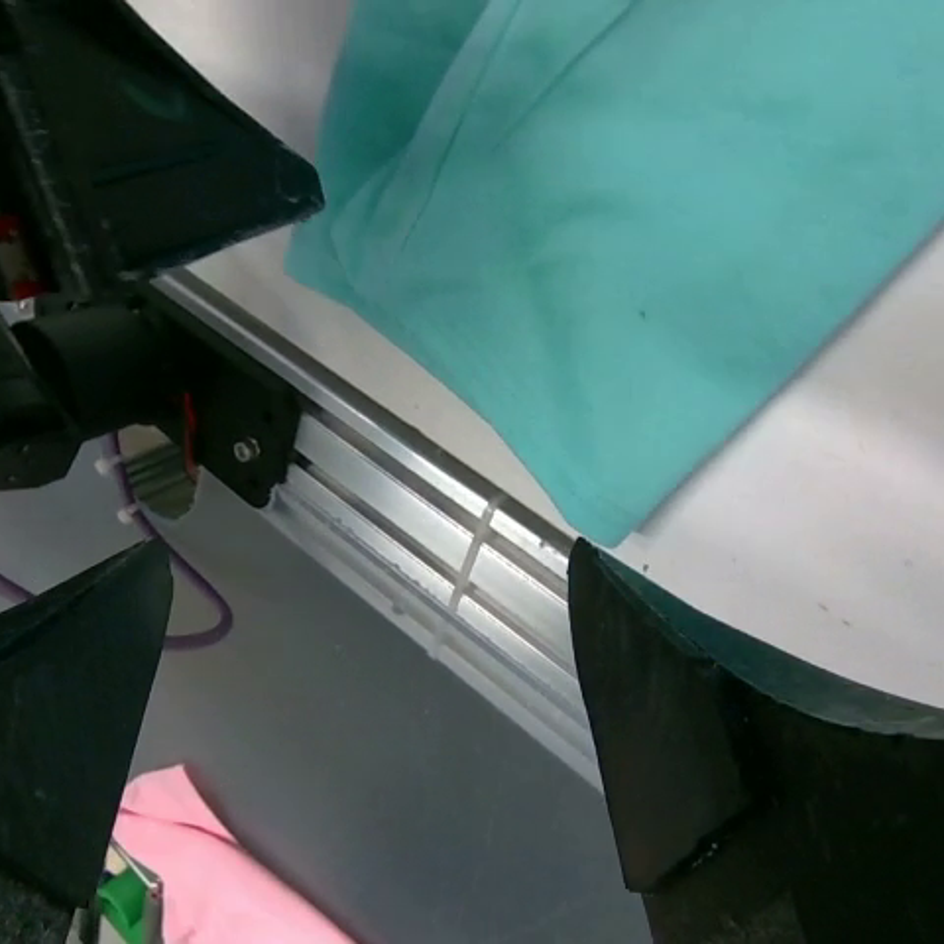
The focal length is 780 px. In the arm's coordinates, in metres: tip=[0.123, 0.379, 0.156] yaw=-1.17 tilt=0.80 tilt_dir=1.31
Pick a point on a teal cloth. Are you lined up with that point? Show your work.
Teal cloth: at (610, 211)
Spot straight below the gripper: (656, 387)
Error right in the image ≈ -0.022 m
Error up in the image ≈ 0.053 m
Image right, in the arm's axes = (cos(yaw), sin(yaw)) = (cos(-1.17), sin(-1.17)) = (0.390, -0.921)
Image up, in the arm's axes = (-sin(yaw), cos(yaw)) = (0.921, 0.390)
Move = error right × image right + error up × image up = -0.022 × (0.390, -0.921) + 0.053 × (0.921, 0.390) = (0.040, 0.041) m
Target = tip + move = (0.123, 0.379) + (0.040, 0.041) = (0.163, 0.420) m
Distance to move = √(0.040² + 0.041²) = 0.057 m
Lined up (within 0.02 m)? 0.057 ≥ 0.02, so no
